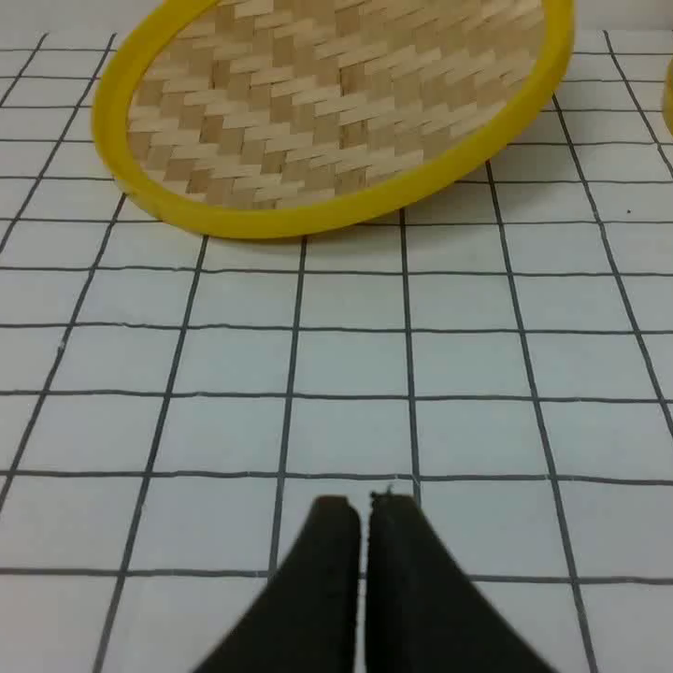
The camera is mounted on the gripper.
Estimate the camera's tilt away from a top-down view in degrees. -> 48
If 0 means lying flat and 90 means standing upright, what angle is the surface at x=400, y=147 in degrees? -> 21
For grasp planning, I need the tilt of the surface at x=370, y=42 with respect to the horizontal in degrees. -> 24
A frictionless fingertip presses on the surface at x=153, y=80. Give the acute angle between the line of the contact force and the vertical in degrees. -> 15
